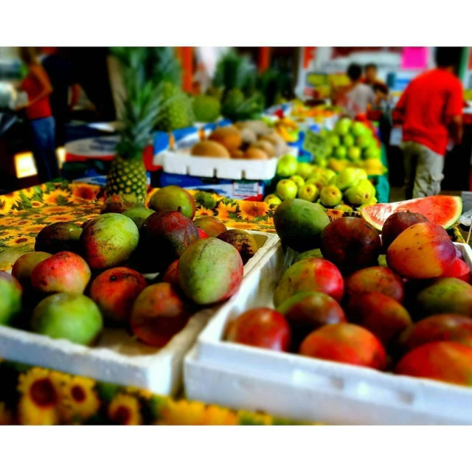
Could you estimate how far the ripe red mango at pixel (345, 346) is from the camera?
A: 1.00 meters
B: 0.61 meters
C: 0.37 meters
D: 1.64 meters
A
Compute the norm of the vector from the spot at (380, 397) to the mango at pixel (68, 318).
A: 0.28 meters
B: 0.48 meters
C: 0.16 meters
B
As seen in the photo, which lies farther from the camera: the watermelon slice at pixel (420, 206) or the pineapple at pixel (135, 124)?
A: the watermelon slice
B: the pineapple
B
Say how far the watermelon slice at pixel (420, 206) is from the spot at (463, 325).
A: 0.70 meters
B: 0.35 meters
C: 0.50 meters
C
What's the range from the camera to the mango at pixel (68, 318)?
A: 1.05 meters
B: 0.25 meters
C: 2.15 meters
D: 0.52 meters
A
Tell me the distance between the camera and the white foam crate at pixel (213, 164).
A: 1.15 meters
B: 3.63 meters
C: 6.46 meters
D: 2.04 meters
D
